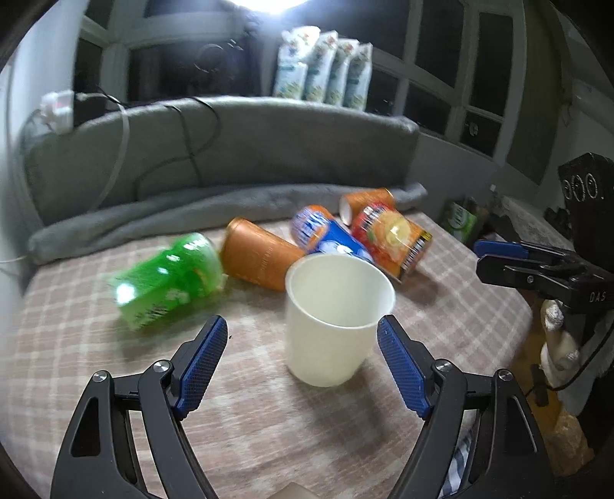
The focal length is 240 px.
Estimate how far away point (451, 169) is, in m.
0.610
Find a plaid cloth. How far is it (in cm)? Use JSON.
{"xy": [263, 430], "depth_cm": 14.6}
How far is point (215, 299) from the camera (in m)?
0.251
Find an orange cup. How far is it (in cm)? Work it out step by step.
Pixel: (252, 255)
Opposite edges: (244, 280), (270, 232)
Apparent size = √((270 - 244)² + (280 - 232)²) = 55 px
True size ≈ 5.8 cm
Depth = focal length · true size / apparent size = 240 · 5.8 / 55 = 25.3 cm
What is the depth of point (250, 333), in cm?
22.3
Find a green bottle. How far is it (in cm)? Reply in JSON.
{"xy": [186, 272], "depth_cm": 20.7}
